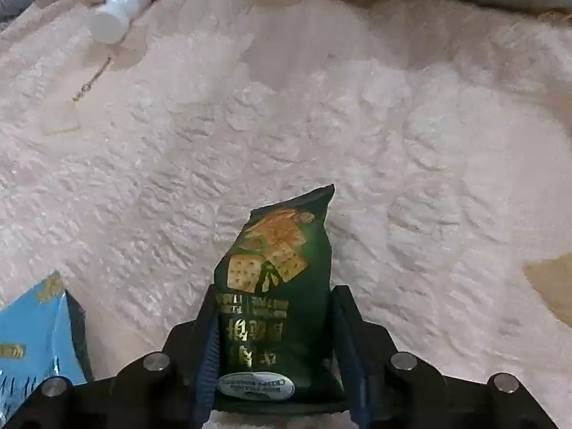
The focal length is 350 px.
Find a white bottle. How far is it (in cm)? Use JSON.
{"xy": [126, 3], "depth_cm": 27.5}
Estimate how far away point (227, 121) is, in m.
0.201
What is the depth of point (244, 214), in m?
0.163
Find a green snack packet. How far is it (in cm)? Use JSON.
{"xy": [273, 280], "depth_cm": 10.6}
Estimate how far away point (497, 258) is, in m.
0.113
